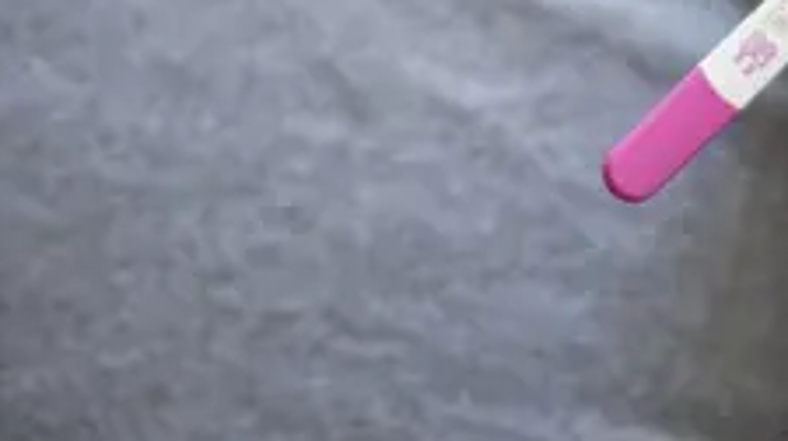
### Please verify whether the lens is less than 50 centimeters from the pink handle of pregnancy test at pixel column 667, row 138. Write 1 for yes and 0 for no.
0

